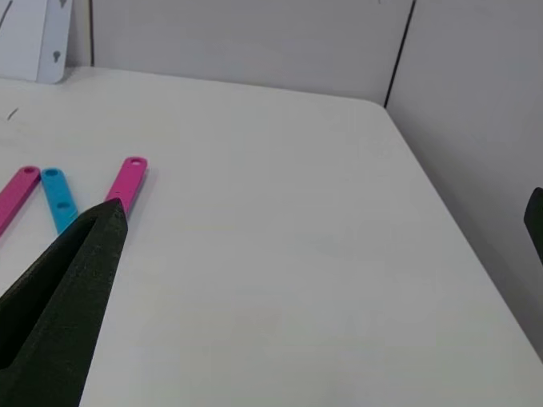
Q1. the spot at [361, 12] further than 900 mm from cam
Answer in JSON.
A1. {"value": false}

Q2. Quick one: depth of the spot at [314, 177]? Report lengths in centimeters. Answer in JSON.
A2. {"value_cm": 51.5}

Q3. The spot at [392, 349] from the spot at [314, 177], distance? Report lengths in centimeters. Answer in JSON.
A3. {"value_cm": 22.5}

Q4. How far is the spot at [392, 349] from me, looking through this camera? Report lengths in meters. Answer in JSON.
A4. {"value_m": 0.328}

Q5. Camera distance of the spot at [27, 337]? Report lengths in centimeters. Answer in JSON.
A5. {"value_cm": 9.0}

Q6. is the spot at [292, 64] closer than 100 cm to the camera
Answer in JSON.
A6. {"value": true}

